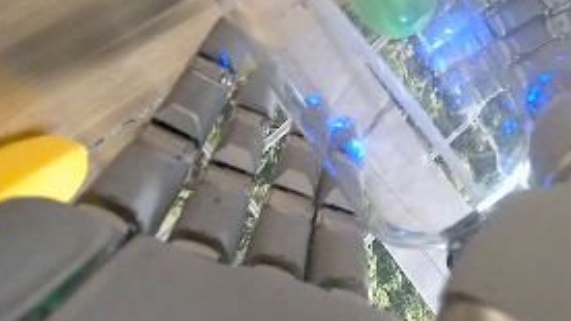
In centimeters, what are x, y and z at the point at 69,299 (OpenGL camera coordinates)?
(-2.8, -1.7, -6.5)

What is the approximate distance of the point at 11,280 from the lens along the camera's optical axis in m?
0.066

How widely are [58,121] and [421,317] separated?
60.8cm

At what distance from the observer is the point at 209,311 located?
66 millimetres

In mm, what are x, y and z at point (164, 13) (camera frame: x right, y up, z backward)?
(-43, 51, -180)

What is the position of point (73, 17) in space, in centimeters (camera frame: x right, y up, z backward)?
(-5.6, 3.6, -13.3)

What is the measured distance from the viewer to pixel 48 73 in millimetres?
159

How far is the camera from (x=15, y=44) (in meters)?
0.126

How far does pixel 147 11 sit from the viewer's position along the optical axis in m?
0.166

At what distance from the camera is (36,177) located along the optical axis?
182 millimetres

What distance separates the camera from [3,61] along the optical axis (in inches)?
5.10

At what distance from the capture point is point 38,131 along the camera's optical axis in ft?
0.689

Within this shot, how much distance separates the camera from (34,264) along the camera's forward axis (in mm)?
69
